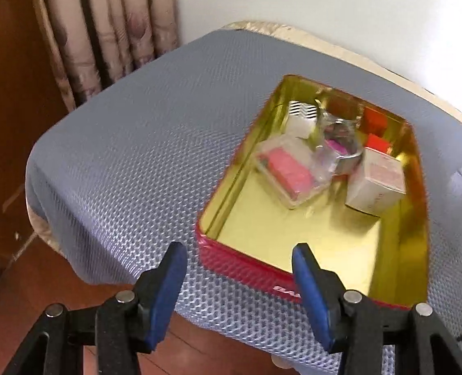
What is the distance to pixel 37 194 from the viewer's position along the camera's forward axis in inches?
11.89

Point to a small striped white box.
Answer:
(302, 116)

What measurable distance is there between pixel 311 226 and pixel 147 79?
0.33 metres

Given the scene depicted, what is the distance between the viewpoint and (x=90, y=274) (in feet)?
1.31

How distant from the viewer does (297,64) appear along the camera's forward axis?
41.6 centimetres

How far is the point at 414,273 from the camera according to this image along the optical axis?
157 mm

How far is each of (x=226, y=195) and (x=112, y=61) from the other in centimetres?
64.7

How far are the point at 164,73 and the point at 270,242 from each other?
323 millimetres

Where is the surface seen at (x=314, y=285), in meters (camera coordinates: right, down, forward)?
(0.030, 0.036, 0.083)

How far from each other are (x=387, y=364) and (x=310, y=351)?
7.6cm

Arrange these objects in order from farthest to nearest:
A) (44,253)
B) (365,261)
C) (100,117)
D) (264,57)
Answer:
1. (44,253)
2. (264,57)
3. (100,117)
4. (365,261)

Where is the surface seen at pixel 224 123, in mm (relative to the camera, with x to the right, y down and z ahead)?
(-9, -79, 304)

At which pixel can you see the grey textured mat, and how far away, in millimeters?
(128, 151), 272 millimeters

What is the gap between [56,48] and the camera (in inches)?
17.56

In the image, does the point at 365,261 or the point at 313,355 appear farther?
the point at 365,261

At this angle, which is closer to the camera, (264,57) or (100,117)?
(100,117)

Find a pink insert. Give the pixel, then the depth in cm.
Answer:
(290, 171), 23.7 cm

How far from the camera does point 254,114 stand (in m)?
0.32

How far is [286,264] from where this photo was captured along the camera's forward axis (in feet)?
0.66

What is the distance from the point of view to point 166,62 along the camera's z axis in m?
0.40
